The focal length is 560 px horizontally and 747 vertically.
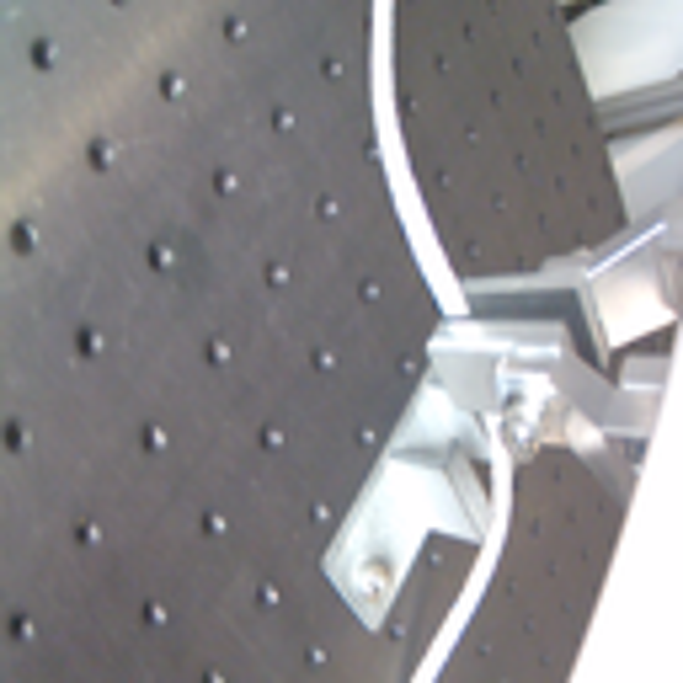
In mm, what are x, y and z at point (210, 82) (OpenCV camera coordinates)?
(-35, -54, 148)

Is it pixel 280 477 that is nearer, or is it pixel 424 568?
pixel 280 477

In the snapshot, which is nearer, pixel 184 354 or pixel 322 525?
pixel 184 354

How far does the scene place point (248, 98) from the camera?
155 mm

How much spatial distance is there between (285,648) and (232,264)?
88 mm

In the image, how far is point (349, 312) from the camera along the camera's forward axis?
177 mm

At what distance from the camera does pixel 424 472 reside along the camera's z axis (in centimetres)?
17.3

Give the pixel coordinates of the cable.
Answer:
(392, 189)

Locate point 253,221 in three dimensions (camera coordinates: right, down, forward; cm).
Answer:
(-2.4, -2.5, 15.6)

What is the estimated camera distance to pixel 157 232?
13.9 centimetres

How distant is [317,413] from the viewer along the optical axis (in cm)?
16.9

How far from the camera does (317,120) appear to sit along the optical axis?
170 mm

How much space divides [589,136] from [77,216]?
0.26 metres

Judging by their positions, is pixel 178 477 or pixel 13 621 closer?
pixel 13 621

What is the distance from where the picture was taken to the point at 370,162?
0.18 meters

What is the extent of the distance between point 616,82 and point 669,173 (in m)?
0.16

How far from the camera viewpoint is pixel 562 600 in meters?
0.26

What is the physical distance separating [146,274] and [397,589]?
118 millimetres
